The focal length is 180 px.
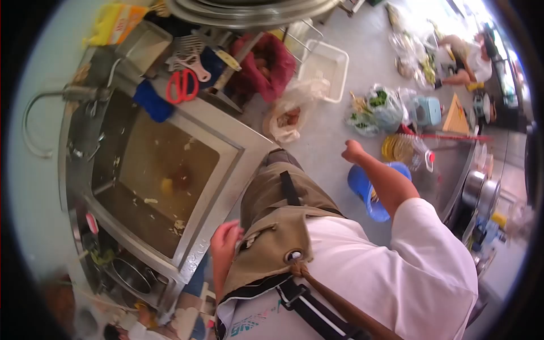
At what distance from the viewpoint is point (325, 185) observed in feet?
4.43

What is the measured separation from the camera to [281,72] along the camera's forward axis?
2.843 feet

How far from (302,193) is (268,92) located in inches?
25.11

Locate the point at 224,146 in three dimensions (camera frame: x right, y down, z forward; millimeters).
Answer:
(-128, -52, 451)

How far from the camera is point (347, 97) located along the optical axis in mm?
1240

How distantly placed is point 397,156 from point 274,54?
122.6 cm

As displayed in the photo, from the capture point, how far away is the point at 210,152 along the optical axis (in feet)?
1.98

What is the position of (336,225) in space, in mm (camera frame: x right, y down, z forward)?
(124, 119, 314)

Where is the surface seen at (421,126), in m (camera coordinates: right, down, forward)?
(1.444, -0.382, 1.213)

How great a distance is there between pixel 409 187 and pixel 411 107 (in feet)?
4.89

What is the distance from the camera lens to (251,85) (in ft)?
3.27

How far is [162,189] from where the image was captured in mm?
630

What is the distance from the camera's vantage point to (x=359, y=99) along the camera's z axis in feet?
3.73

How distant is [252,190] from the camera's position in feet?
2.34

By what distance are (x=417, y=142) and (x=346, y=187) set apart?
713 mm

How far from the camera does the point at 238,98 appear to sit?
45.26 inches

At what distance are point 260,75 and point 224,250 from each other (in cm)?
80.1
